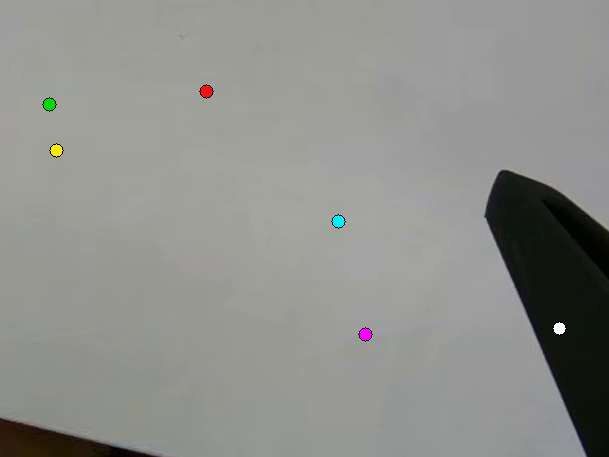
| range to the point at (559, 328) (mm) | 110 |
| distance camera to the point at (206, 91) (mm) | 349 |
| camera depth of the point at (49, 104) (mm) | 323 |
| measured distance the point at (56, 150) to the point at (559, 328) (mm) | 264 |
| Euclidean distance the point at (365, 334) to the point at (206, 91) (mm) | 142 |
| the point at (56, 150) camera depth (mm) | 322 |
